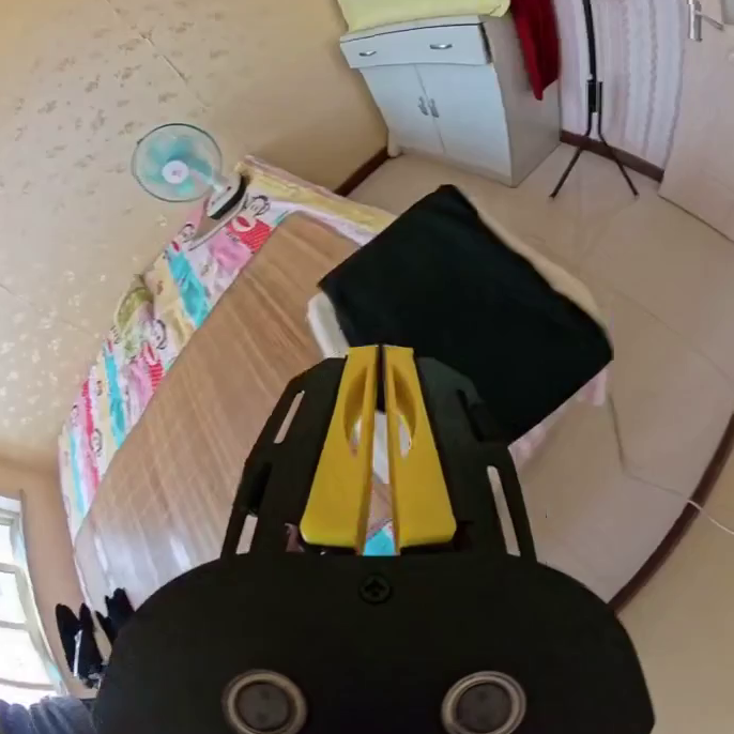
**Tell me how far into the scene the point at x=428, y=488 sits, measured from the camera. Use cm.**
7

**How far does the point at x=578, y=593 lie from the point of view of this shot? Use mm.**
40

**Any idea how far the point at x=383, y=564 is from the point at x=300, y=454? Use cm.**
4

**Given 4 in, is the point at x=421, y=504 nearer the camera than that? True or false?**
true

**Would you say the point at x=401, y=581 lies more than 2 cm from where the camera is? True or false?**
true

